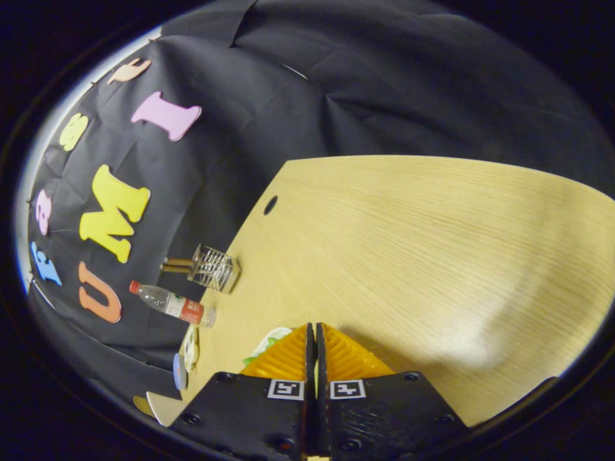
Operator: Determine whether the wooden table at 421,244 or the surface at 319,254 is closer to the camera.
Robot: the wooden table at 421,244
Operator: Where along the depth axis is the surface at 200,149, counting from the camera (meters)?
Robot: approx. 0.628 meters
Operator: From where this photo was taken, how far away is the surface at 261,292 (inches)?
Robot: approx. 12.2 inches
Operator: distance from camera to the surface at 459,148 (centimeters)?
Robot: approx. 45.8 centimeters
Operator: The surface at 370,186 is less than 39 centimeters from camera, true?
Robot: yes
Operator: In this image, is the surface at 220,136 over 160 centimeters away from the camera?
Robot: no
